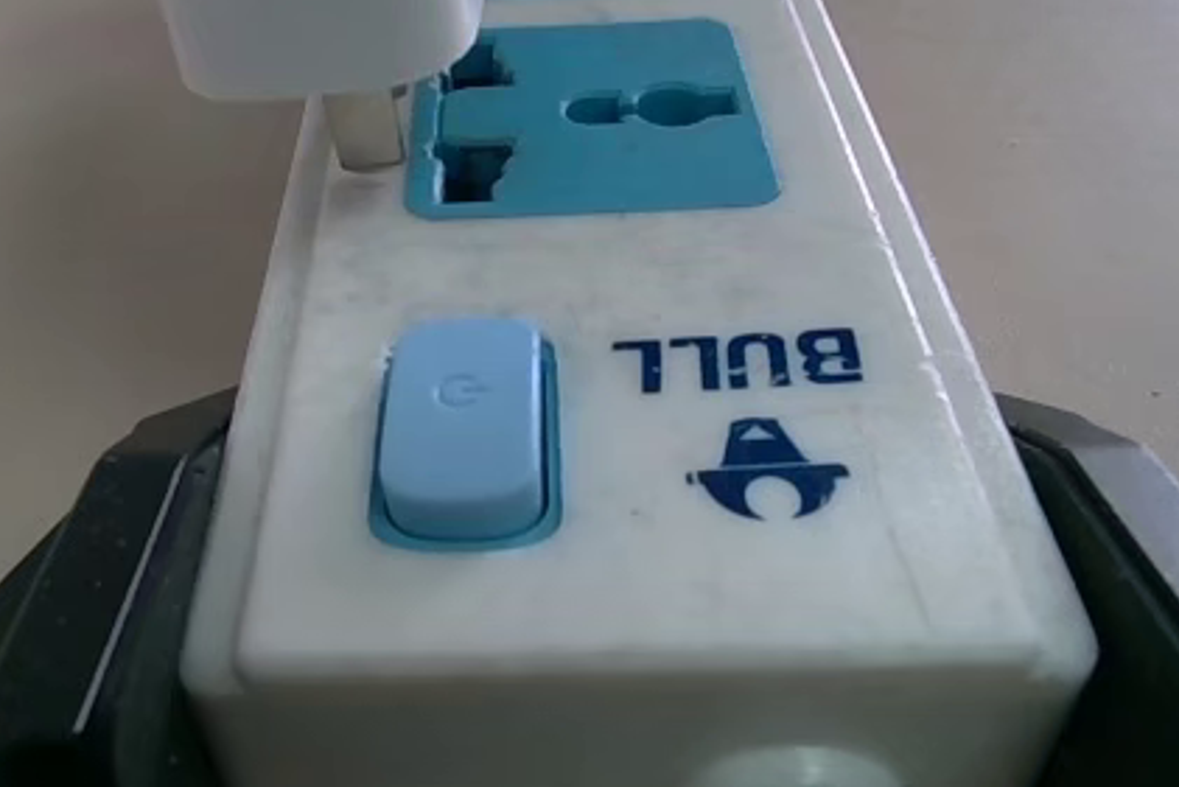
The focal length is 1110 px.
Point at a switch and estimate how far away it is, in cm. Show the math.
Position in the image: (466, 432)
Edge pixels: (379, 429), (547, 429)
Size in pixels = 547 - 379 = 168 px
Physical size ≈ 1.1 cm
Depth = focal length × physical size / size in pixels = 1110 × 1.1 / 168 = 7.3 cm
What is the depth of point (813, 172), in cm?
9.8
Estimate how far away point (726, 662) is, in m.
0.07
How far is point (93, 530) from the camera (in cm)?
7.2
